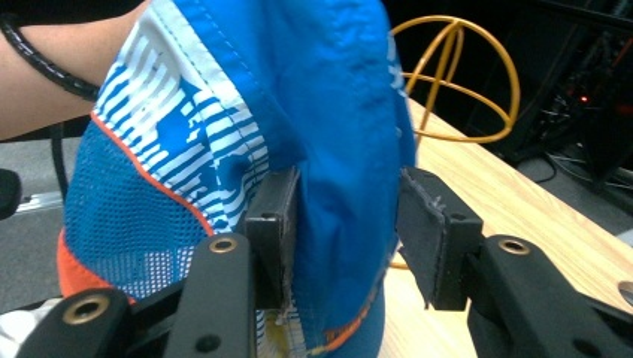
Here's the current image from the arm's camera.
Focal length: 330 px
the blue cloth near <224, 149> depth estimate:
10.0 cm
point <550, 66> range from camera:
126.4 cm
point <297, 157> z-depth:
10.9 cm
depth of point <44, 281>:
96.5 cm
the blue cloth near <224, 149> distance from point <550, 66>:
156.2 cm
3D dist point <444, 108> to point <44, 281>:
176.4 cm
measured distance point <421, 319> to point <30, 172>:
161.8 cm
